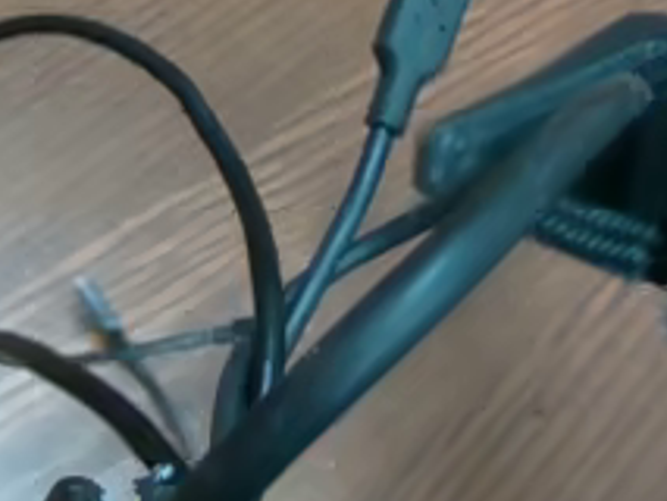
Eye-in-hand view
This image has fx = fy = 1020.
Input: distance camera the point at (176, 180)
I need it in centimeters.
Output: 50.1 centimeters.
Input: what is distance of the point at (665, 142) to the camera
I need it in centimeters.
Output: 26.9 centimeters.
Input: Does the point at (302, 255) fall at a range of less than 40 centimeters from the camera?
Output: Nope.
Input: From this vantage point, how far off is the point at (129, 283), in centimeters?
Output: 47.1 centimeters.
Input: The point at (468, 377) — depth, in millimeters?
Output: 507 millimeters.
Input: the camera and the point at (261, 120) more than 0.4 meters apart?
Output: Yep.
